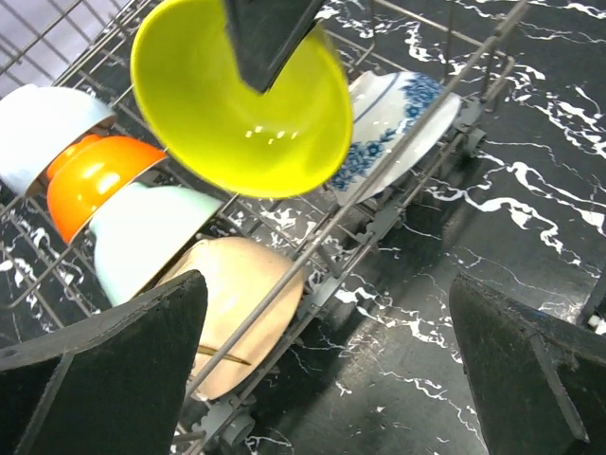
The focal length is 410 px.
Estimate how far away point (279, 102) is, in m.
0.235
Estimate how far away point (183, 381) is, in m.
0.125
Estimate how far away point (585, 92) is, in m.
0.412
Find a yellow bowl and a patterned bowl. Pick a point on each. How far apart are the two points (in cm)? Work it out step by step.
Yellow bowl: pixel (223, 123), depth ~ 24.3 cm
Patterned bowl: pixel (395, 123), depth ~ 25.8 cm
Offset in the image plane ~ 10.4 cm
Depth offset = 25.8 - 24.3 = 1.5 cm
Straight-line distance = sqrt(offset in the image plane**2 + depth offset**2) = sqrt(10.4**2 + 1.5**2) = 10.5 cm
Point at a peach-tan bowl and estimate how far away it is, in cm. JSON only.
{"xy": [242, 303], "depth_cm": 24.5}
